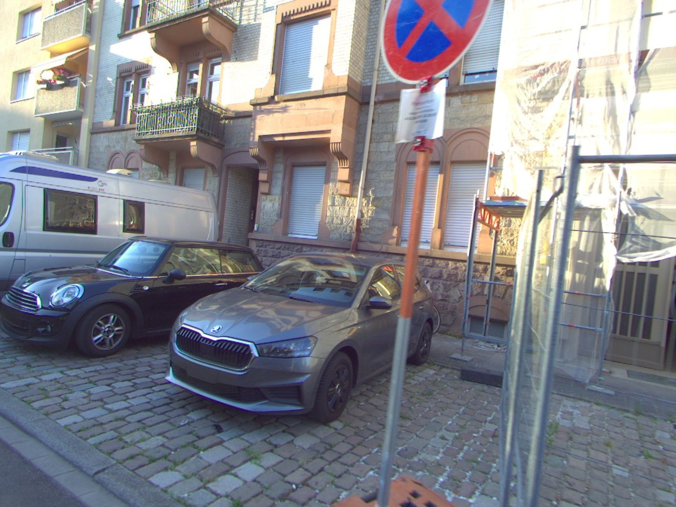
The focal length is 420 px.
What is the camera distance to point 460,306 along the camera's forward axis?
8271 millimetres

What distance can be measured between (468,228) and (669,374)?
4.15 metres

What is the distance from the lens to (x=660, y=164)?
156cm

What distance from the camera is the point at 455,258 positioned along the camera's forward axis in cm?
832

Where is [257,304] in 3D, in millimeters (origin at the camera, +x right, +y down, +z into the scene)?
(-747, 464, 3895)

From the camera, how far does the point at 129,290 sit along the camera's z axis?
5.03 metres

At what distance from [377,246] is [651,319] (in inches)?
206

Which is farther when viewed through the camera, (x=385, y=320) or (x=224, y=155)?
(x=224, y=155)

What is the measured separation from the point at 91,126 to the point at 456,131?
18359mm

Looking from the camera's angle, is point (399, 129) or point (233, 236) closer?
point (399, 129)

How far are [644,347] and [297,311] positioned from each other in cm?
680

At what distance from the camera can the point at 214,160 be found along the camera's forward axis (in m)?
12.3

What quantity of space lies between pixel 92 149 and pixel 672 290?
18.5 meters

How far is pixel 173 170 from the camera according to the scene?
13664 millimetres

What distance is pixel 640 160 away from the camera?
1.61 meters

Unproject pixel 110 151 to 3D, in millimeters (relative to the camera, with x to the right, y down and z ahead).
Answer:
(-8454, -3643, 15788)

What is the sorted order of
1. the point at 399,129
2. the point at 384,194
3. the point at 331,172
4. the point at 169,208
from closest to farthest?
the point at 399,129 < the point at 169,208 < the point at 384,194 < the point at 331,172

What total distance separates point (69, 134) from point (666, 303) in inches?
887

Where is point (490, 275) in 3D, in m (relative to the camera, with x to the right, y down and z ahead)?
(2.94, 0.42, 7.97)

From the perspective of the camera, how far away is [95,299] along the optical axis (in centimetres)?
472

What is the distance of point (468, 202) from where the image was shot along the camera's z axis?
8.61m

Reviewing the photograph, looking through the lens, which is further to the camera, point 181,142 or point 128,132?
point 128,132

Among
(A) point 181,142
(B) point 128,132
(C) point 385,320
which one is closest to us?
(C) point 385,320
